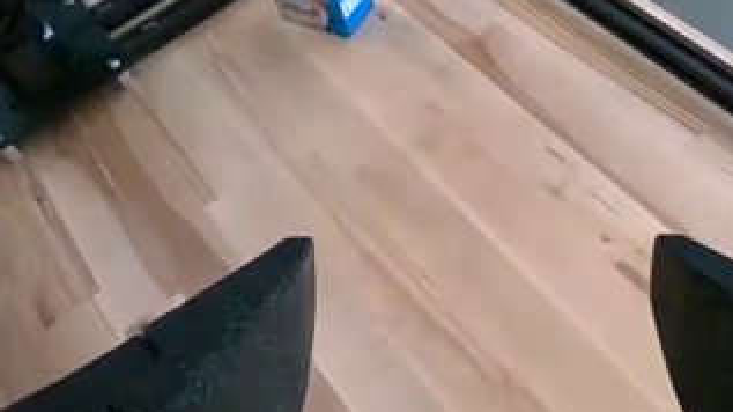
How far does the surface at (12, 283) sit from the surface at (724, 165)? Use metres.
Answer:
Just about 0.505 m.
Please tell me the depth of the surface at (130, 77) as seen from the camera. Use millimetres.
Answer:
652 mm or so.
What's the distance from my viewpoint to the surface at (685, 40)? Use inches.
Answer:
About 20.6 in.
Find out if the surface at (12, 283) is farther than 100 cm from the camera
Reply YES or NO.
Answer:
NO
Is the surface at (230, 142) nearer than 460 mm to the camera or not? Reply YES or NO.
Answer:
NO
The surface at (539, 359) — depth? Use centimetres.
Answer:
Around 44.6 cm.
